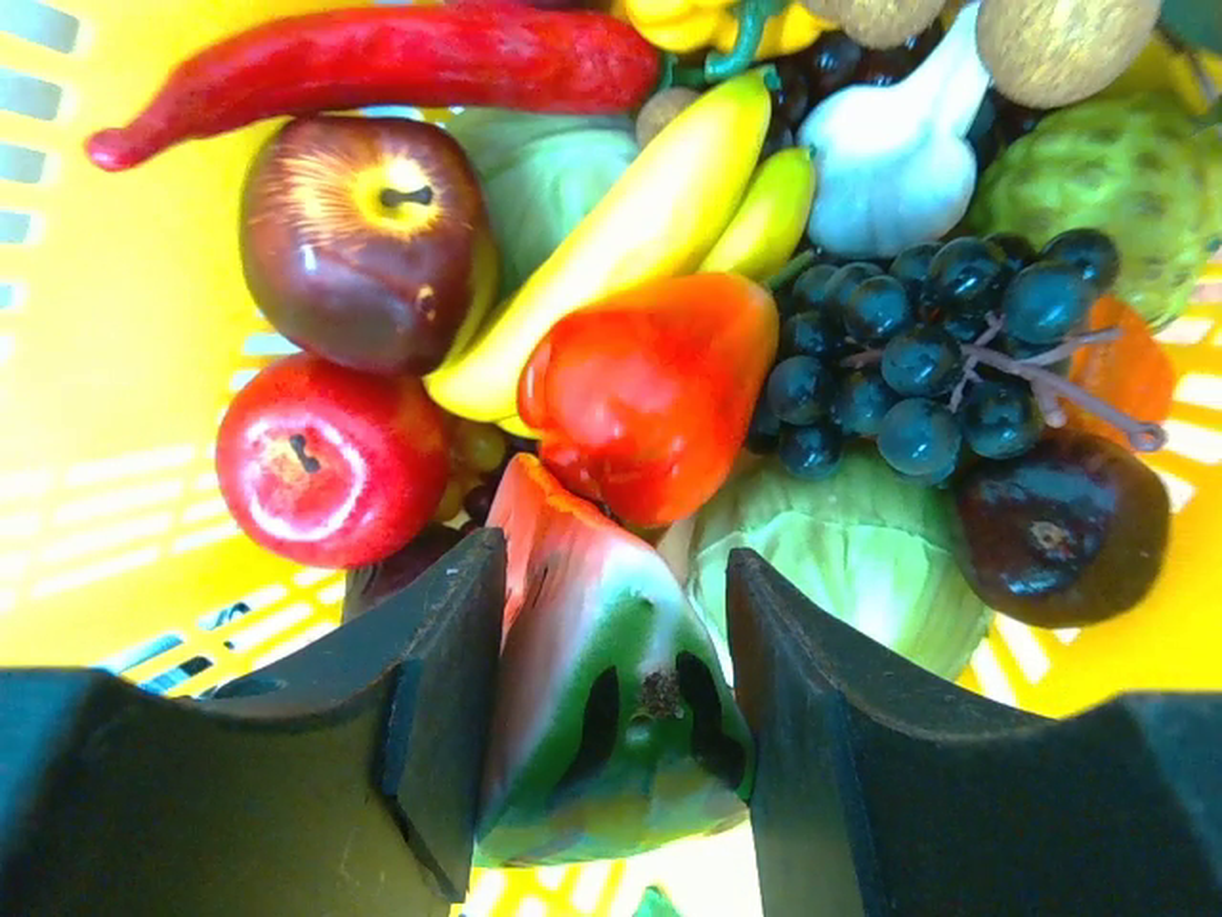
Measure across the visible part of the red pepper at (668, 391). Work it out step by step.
Real size ≈ 5.7 cm
Edge pixels: (550, 332), (746, 430)
Apparent size = √((746 − 550)² + (430 − 332)²) = 219 px
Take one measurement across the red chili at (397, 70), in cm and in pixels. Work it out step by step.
Real size ≈ 13.6 cm
Edge pixels: (153, 99), (645, 41)
Apparent size = √((645 − 153)² + (99 − 41)²) = 495 px
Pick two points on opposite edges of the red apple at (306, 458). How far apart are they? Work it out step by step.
Real size ≈ 7.5 cm
Edge pixels: (219, 440), (443, 488)
Apparent size = √((443 − 219)² + (488 − 440)²) = 229 px
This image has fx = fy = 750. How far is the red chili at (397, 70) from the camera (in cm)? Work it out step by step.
Distance = focal length × real size ÷ apparent size = 750 × 13.6 ÷ 495 = 20.6 cm
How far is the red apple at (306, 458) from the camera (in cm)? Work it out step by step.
Distance = focal length × real size ÷ apparent size = 750 × 7.5 ÷ 229 = 24.6 cm
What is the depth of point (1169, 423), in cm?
20.8
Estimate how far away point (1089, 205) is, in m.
0.211
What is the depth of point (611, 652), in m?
0.109
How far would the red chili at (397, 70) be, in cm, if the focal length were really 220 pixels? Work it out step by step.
Distance = focal length × real size ÷ apparent size = 220 × 13.6 ÷ 495 = 6.0 cm
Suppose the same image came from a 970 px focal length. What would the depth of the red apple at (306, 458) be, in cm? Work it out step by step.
Distance = focal length × real size ÷ apparent size = 970 × 7.5 ÷ 229 = 31.8 cm
